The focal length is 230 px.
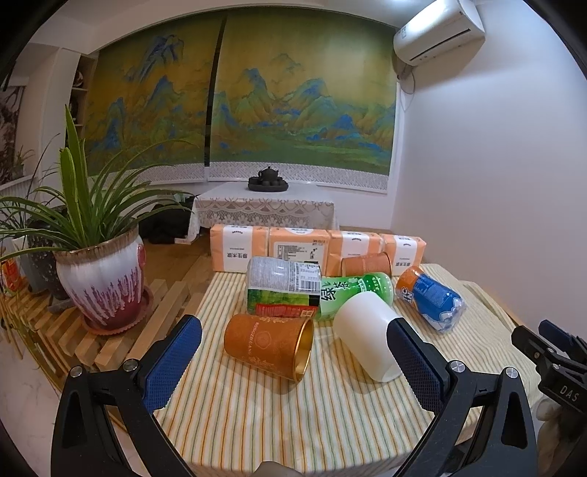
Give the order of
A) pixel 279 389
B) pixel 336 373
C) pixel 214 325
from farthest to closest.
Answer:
pixel 214 325
pixel 336 373
pixel 279 389

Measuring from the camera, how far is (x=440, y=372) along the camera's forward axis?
0.059m

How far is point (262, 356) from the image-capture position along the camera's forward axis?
0.208 meters

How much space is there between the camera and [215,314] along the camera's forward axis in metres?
0.319

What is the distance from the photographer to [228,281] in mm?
407

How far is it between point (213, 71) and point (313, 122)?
3.120 ft

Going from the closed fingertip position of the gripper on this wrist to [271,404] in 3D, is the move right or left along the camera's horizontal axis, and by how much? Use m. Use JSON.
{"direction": "left", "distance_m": 0.024}

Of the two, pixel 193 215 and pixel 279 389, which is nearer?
pixel 279 389

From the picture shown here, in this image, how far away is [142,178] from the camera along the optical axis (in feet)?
5.295

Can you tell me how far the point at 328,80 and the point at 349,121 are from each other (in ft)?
1.279

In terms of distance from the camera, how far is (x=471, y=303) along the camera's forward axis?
36.4 cm

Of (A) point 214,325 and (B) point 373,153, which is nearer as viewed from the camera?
(A) point 214,325

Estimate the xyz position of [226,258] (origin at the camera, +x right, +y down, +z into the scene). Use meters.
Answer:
(-0.131, 0.016, 0.425)

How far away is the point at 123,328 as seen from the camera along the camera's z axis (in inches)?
10.20

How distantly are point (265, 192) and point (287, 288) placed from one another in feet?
3.479

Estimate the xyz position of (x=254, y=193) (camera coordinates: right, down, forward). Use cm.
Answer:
(-22.4, -31.4, 122.2)

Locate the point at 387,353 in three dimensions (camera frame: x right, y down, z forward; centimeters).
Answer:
(9.6, 10.7, 20.1)

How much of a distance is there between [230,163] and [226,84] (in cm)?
67.9

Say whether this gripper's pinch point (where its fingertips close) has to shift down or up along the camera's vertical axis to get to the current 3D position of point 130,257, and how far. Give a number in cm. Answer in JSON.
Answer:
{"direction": "up", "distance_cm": 2.5}

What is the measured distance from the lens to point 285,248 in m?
0.426

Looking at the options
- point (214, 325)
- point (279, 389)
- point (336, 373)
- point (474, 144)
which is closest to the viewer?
point (279, 389)

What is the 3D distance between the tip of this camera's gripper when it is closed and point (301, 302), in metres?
0.169

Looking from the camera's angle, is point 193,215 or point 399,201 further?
point 399,201

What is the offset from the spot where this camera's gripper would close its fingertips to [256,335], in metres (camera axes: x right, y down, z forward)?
(-0.038, 0.053, 0.085)

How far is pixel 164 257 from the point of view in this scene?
114.0 centimetres

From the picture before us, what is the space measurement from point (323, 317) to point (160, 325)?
26.1 centimetres

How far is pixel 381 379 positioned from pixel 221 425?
175 millimetres
